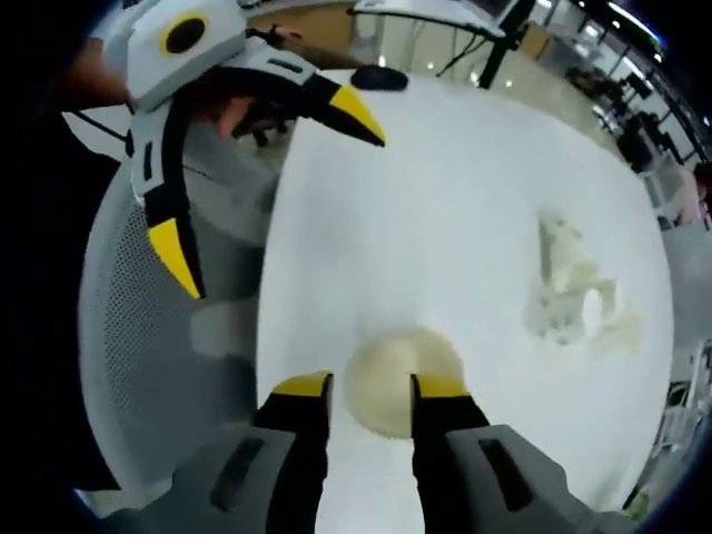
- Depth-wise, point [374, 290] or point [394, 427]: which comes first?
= point [394, 427]
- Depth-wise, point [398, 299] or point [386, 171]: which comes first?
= point [398, 299]
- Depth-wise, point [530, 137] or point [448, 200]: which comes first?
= point [448, 200]
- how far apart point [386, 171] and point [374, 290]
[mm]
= 144
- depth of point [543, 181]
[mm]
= 282
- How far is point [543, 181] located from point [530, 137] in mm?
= 111
